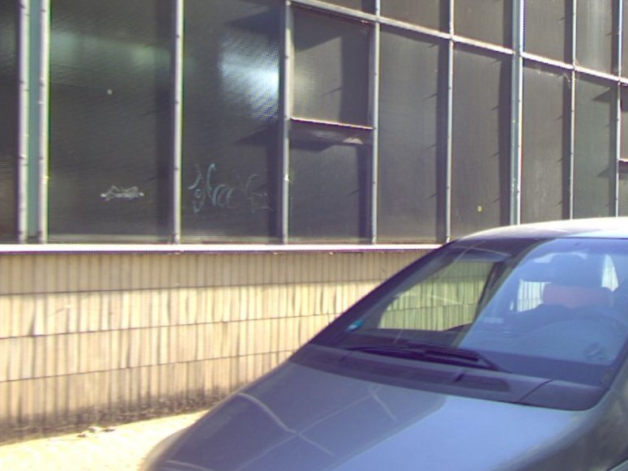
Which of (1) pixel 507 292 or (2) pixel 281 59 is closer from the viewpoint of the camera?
(1) pixel 507 292

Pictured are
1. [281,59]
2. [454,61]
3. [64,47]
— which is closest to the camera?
[64,47]

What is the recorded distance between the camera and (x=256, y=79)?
6141mm

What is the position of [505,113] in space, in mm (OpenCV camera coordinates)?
(1939, -1196, 8106)

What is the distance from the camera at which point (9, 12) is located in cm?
497

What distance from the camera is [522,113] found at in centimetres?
831

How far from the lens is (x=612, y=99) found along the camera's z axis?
9.36 metres

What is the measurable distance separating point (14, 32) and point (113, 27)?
672mm

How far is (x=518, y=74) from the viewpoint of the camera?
27.1ft

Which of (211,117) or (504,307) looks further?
(211,117)

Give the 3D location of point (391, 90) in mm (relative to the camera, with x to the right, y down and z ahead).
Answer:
(695, -1245, 7139)

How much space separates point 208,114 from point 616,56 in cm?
581

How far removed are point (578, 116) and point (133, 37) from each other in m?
5.53

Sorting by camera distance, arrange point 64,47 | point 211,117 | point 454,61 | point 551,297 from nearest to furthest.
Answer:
point 551,297 < point 64,47 < point 211,117 < point 454,61

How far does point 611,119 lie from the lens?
30.8ft

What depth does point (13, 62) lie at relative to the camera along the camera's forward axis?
5.03 m

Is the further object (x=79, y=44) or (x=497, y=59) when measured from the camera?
(x=497, y=59)

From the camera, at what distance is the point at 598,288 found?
12.7ft

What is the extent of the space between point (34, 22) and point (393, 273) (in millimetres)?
2987

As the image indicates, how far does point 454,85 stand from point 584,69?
2.26 meters

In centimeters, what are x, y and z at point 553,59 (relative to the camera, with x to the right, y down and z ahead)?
(260, -183, 865)

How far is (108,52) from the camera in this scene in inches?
213

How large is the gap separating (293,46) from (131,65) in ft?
4.72
